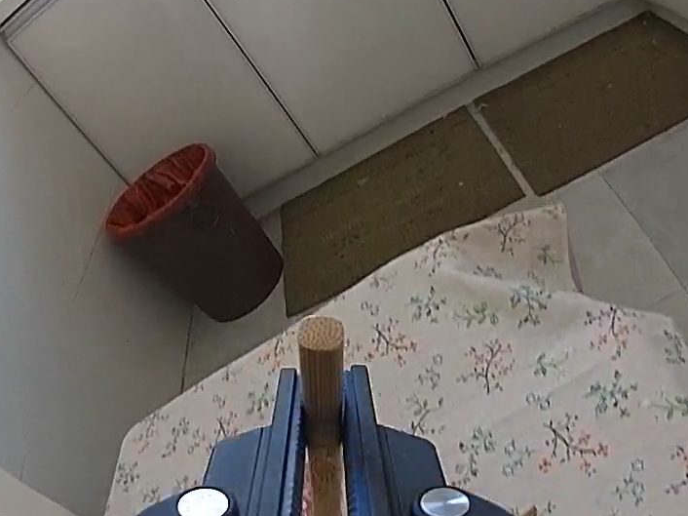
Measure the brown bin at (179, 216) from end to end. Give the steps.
True span ≈ 36.5 cm
Edge pixels: (144, 173), (257, 305)
Apparent span = √((257 − 144)² + (305 − 173)²) = 174 px
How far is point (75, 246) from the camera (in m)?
1.042
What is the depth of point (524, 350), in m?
0.492
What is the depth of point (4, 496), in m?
0.535
